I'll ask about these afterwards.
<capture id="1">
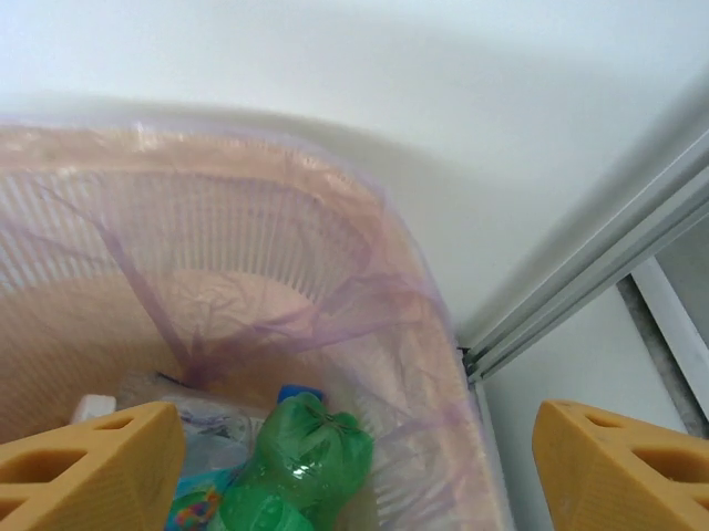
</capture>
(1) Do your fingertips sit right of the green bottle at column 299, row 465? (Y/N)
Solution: Y
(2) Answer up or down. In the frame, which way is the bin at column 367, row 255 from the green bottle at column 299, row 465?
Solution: up
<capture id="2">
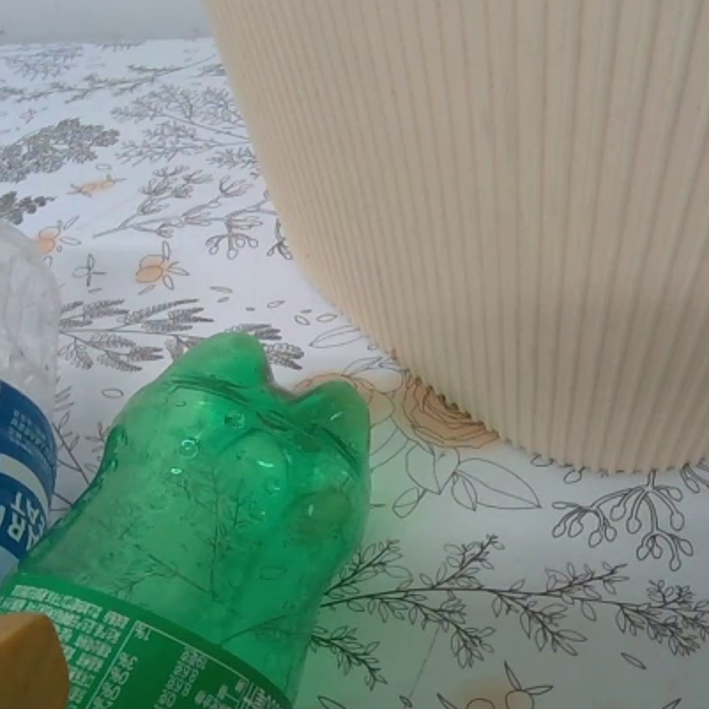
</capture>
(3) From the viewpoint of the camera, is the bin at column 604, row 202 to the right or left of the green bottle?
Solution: right
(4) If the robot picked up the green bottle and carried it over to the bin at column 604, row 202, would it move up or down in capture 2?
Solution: up
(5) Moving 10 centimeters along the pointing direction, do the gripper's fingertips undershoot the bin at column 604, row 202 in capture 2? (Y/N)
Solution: N
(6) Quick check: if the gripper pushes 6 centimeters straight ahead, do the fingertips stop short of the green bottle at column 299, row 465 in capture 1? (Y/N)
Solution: Y
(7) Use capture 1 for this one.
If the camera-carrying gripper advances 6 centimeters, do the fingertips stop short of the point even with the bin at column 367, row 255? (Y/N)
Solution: Y
